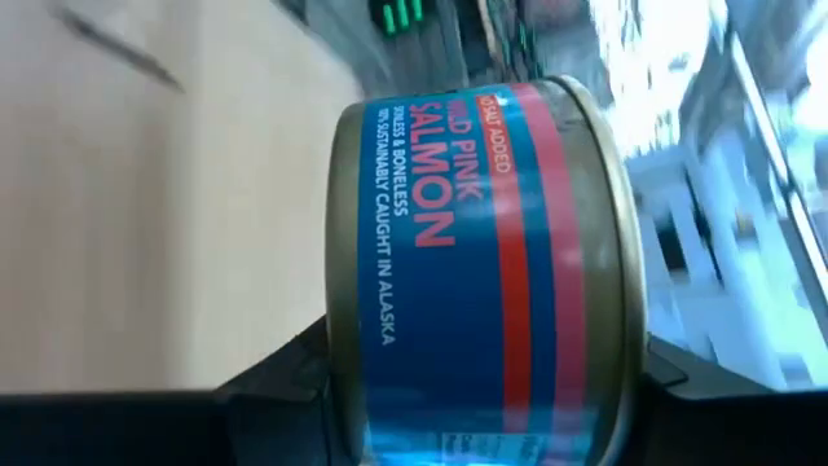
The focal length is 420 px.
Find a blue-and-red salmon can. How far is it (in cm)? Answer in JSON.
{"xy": [479, 260], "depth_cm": 6.3}
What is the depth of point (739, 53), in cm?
323.8
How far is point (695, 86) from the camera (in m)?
3.370
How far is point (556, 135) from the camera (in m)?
0.072
